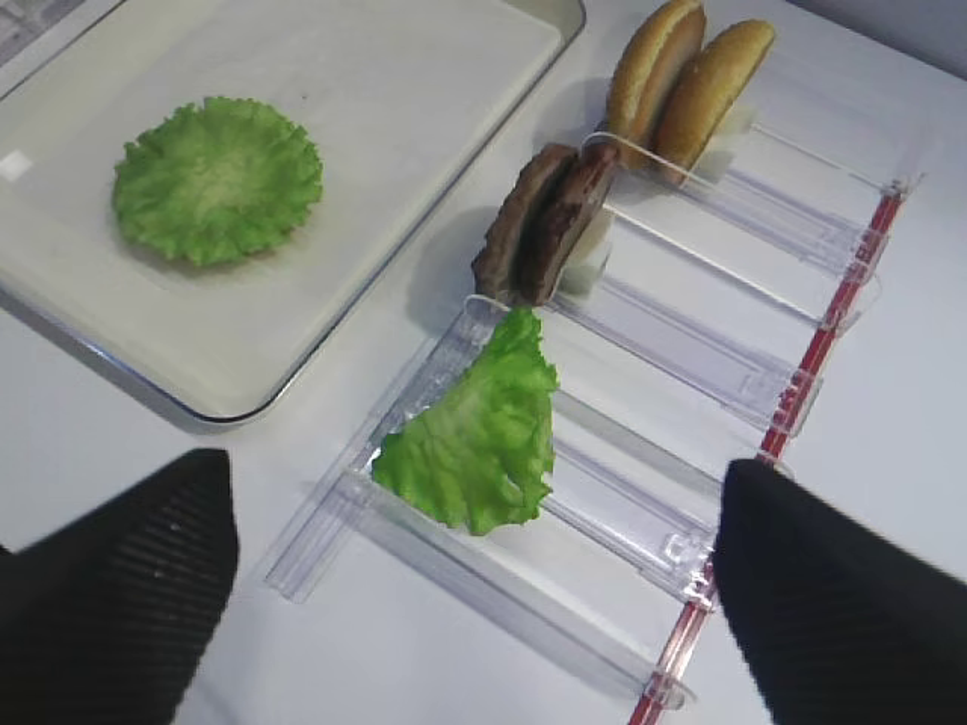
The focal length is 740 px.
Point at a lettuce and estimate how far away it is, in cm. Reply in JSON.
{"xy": [472, 459], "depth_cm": 32.4}
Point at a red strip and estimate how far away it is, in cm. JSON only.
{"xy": [680, 645], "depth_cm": 34.1}
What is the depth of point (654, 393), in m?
0.40
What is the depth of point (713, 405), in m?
0.39
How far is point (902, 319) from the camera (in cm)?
42.2
